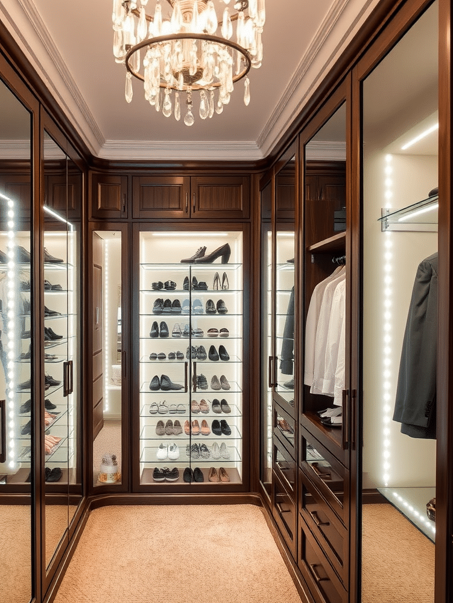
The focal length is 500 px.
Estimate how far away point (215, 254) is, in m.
4.047
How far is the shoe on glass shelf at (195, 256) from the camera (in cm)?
408.2
